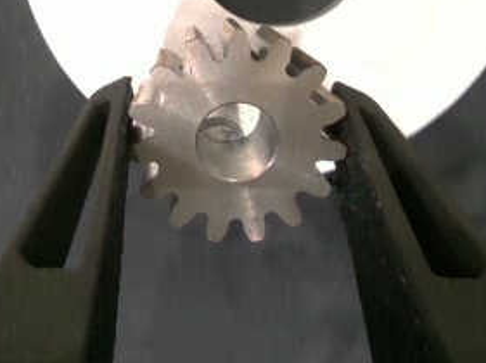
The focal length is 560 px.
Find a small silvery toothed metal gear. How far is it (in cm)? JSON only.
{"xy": [234, 111], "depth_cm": 11.6}
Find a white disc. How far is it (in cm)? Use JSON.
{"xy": [407, 38], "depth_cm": 15.0}
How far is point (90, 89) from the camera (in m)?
0.151
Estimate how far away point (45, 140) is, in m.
0.163
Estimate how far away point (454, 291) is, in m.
0.074
